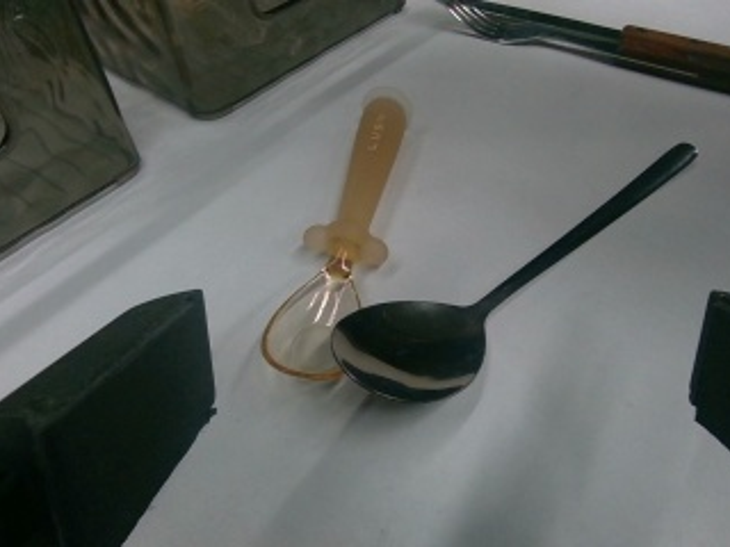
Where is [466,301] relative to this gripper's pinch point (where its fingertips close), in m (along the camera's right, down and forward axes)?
(0.014, 0.002, 0.045)

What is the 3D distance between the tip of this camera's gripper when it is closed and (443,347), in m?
0.017

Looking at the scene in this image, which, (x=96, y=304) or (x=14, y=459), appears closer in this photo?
(x=14, y=459)

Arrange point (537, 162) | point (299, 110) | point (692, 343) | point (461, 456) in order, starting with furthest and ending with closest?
point (299, 110)
point (537, 162)
point (692, 343)
point (461, 456)

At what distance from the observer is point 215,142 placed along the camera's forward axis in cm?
20.6

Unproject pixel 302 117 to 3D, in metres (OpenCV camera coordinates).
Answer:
(-0.027, -0.068, 0.218)

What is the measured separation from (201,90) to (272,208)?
62mm

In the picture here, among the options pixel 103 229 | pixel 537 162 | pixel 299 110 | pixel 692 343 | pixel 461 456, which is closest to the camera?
pixel 461 456

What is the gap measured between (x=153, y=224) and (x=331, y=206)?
62mm

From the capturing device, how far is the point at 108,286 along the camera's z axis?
16.2 cm

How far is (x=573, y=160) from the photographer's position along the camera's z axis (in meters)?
0.202

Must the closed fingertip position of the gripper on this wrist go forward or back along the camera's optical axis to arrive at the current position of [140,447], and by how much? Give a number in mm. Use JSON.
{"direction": "back", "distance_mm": 39}

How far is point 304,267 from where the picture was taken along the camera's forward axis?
0.167m

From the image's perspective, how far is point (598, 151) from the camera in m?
0.206

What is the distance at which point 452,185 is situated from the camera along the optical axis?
19.1 cm

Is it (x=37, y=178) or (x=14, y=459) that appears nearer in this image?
(x=14, y=459)

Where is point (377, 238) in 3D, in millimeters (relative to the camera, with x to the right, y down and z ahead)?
(5, -12, 175)

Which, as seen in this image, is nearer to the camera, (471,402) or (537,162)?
(471,402)

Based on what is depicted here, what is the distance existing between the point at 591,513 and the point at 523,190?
0.118 m

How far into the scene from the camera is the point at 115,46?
21.8 cm

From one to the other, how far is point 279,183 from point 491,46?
0.149 meters

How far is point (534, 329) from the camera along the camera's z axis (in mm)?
151

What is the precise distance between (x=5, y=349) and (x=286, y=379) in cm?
8.0

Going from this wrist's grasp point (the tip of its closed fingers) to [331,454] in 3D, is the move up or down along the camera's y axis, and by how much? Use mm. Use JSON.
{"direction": "down", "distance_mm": 39}

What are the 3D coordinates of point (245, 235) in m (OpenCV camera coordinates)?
(-0.041, -0.013, 0.175)

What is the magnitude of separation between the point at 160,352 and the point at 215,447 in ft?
0.207

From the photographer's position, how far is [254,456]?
12.8 centimetres
